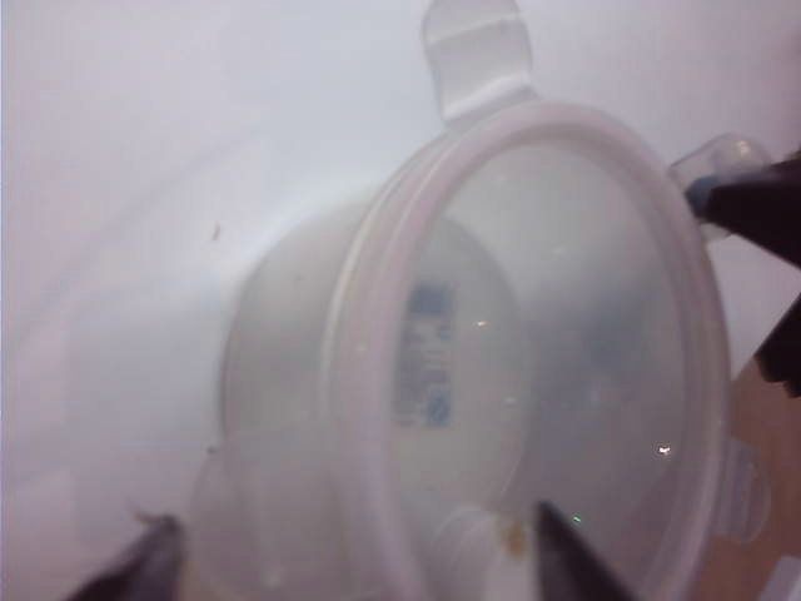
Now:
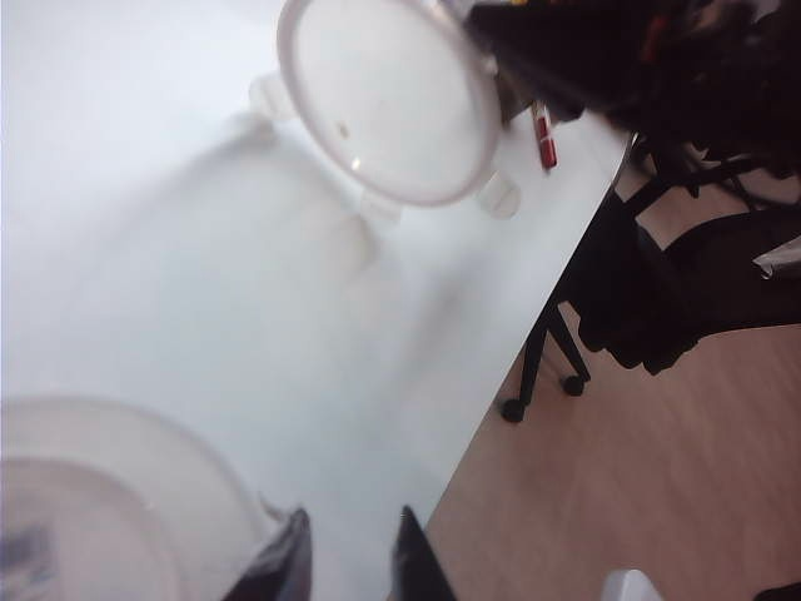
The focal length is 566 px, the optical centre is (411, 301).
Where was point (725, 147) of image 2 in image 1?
moved
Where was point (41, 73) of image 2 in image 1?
out of view
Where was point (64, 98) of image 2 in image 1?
out of view
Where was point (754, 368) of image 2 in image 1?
out of view
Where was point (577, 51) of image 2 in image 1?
moved
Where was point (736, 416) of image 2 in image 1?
out of view
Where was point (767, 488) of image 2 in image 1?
out of view
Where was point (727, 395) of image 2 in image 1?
out of view
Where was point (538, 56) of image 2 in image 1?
moved
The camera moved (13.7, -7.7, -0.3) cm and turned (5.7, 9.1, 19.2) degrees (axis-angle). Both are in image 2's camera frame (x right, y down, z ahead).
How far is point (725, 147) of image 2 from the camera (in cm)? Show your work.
In image 1: it moved, so can't triangulate
Estimated depth: about 29.2 cm
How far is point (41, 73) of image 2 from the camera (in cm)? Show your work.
In image 1: out of view, so can't triangulate
Estimated depth: about 29.5 cm
